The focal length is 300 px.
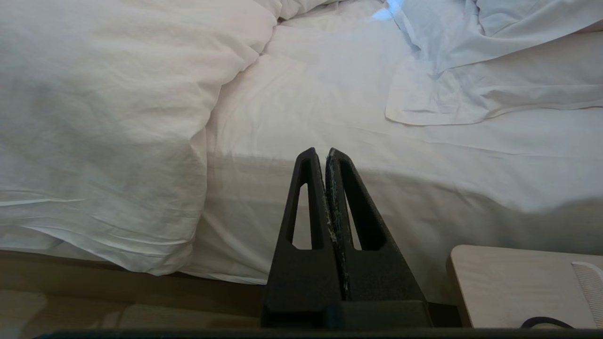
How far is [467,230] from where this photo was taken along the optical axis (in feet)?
1.221

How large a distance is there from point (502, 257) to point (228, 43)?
45.7 centimetres

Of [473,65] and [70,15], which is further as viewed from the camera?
[473,65]

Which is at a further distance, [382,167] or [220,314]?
[220,314]

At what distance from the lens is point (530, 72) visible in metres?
0.396

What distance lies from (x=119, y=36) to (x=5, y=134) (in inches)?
6.71

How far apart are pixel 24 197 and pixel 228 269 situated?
0.916 feet

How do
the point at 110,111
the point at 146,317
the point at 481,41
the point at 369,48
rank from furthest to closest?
the point at 146,317 → the point at 369,48 → the point at 481,41 → the point at 110,111

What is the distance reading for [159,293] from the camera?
830 mm

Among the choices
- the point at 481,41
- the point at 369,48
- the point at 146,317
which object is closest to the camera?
the point at 481,41

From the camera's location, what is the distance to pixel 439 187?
36.1 centimetres

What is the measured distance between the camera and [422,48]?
0.578 m

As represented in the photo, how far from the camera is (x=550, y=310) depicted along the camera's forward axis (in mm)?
264

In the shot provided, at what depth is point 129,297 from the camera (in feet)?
2.759

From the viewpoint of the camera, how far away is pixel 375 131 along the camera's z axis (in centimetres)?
39.8

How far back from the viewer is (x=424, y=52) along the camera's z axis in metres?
0.559

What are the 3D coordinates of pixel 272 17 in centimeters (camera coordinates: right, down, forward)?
(-7.9, -40.1, 76.6)

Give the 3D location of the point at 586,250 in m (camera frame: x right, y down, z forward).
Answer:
(0.336, 0.092, 0.353)

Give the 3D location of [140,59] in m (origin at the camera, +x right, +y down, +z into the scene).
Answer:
(-0.192, -0.133, 0.349)

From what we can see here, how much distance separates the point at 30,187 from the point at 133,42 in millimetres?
212

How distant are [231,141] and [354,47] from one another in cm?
41.6

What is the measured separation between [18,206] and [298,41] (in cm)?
58.7

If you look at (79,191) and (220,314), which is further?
(220,314)
